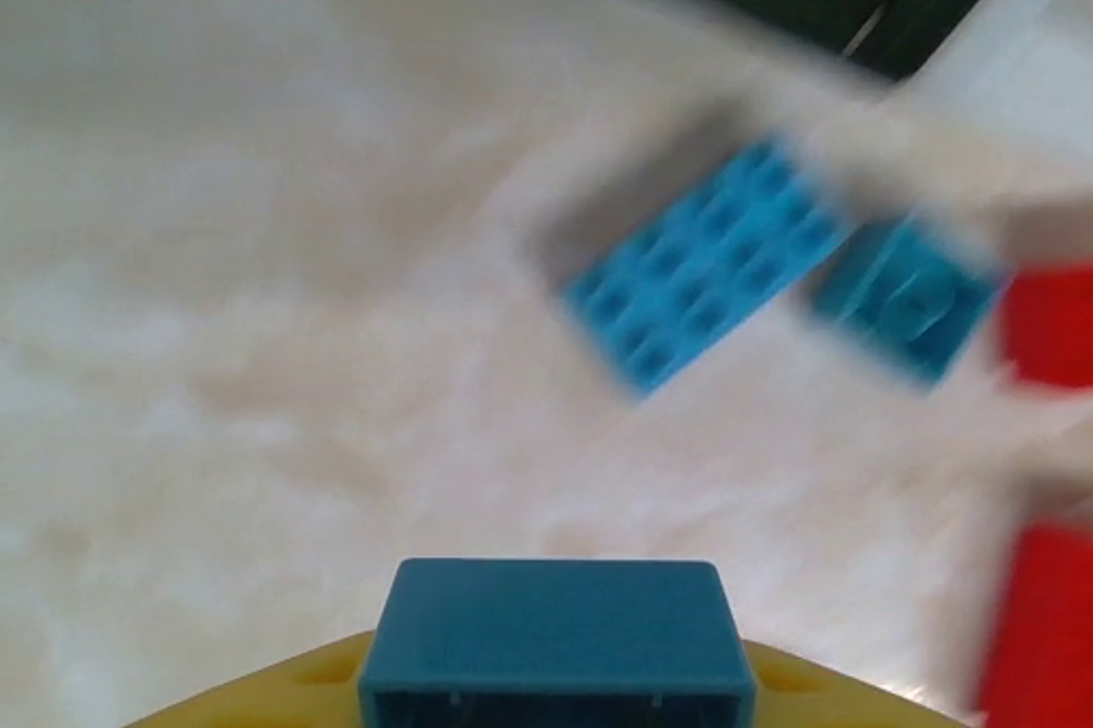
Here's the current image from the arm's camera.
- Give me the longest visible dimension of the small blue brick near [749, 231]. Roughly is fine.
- 63 millimetres, roughly.
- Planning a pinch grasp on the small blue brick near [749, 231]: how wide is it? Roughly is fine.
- The small blue brick near [749, 231]: about 31 millimetres.
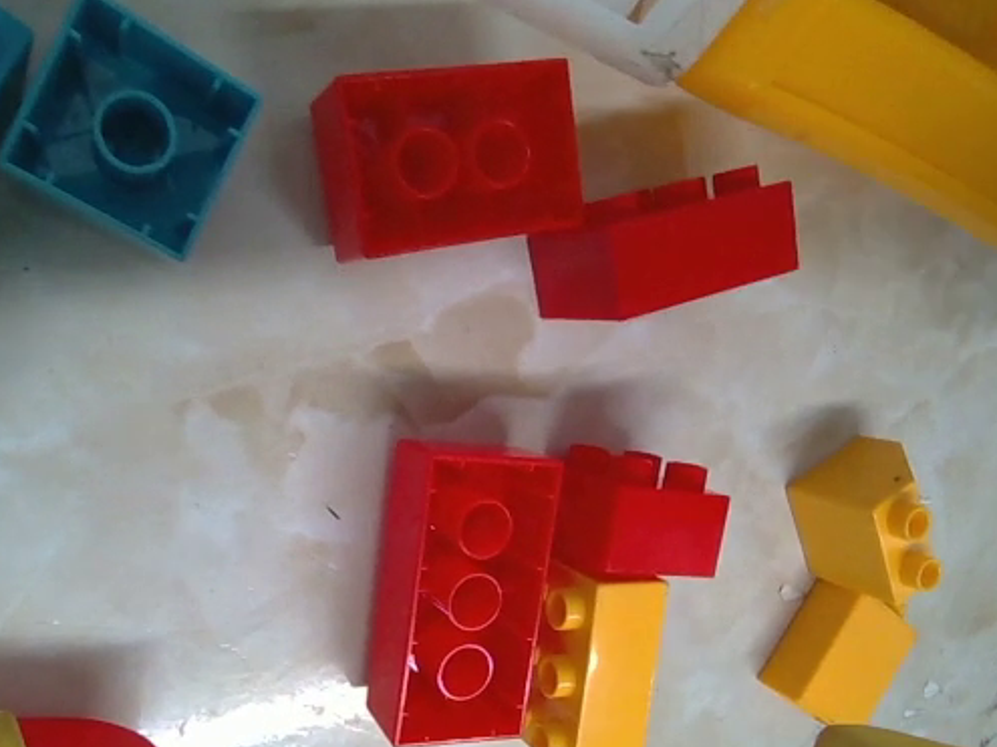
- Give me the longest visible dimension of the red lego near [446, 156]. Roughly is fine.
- 51 millimetres, roughly.
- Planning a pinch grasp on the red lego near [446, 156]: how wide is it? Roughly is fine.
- The red lego near [446, 156]: about 31 millimetres.
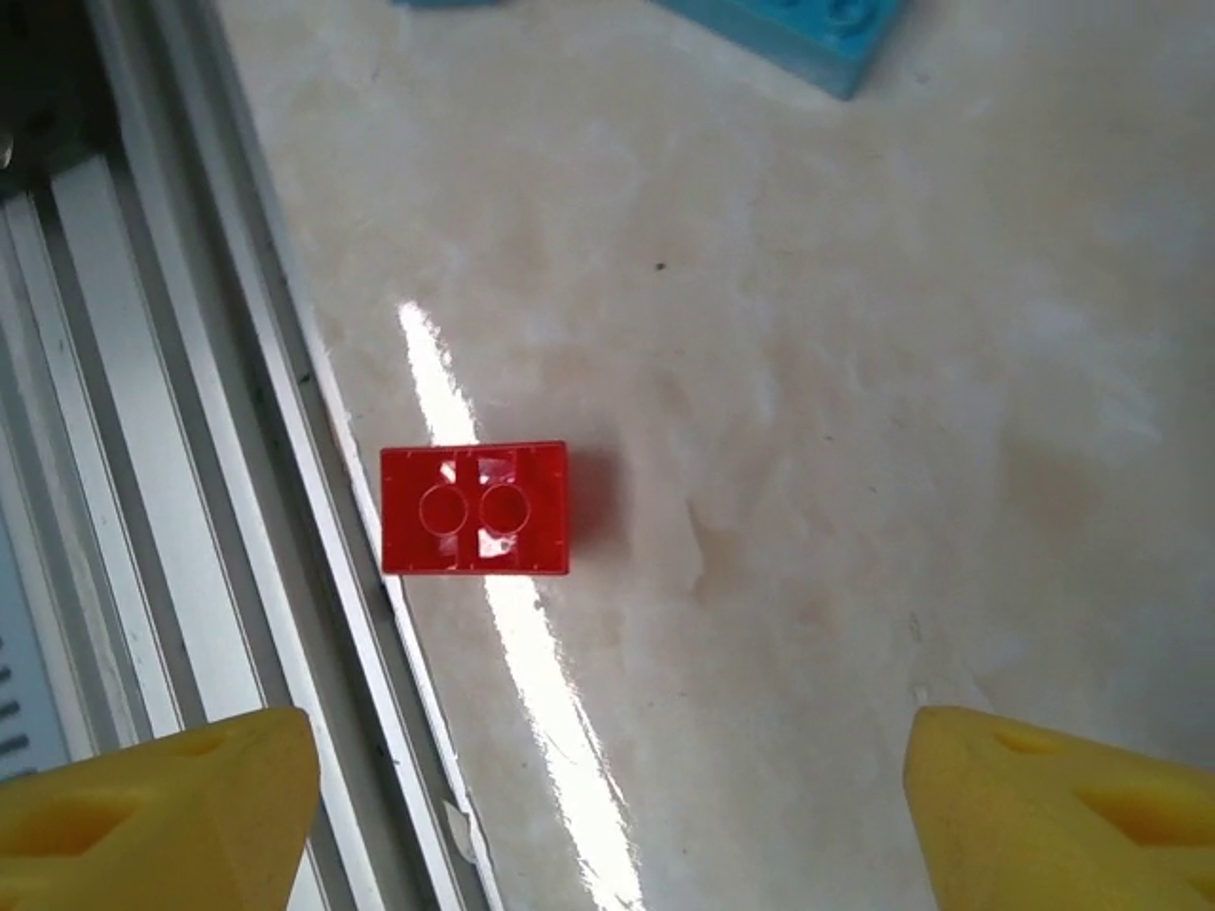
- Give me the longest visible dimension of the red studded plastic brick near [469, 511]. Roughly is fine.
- 47 millimetres, roughly.
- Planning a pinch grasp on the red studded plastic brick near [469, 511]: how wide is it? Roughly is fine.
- The red studded plastic brick near [469, 511]: about 31 millimetres.
